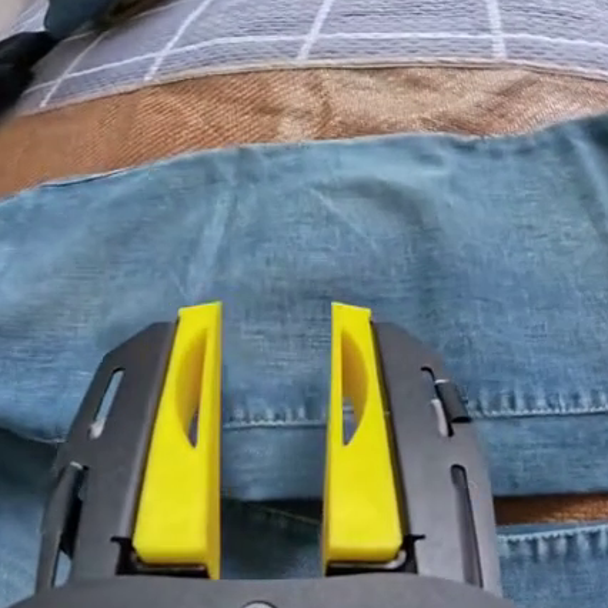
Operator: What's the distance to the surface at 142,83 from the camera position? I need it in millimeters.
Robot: 651 mm.
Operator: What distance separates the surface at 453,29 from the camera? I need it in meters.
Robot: 0.543 m.
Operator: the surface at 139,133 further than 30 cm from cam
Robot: Yes.
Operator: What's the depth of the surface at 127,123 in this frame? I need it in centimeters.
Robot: 60.3 cm.
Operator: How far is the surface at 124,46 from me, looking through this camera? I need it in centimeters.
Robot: 75.3 cm.
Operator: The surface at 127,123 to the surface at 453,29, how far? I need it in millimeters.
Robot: 563 mm.
